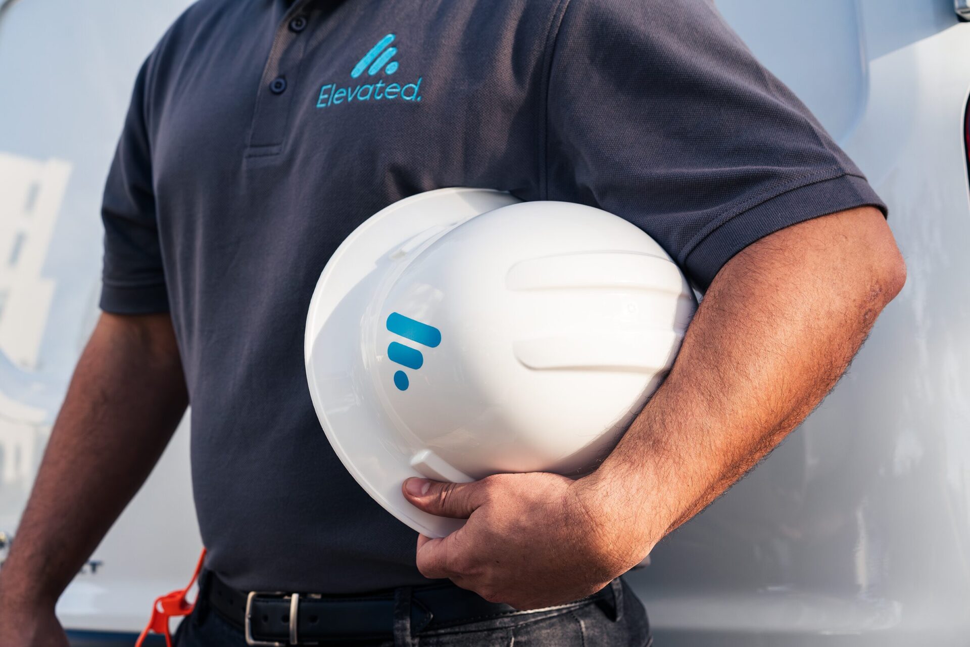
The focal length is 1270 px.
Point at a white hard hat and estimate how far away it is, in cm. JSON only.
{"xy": [488, 339], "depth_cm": 85.7}
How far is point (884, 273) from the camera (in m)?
0.852
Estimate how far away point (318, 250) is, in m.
1.057
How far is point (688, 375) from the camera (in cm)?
84.0
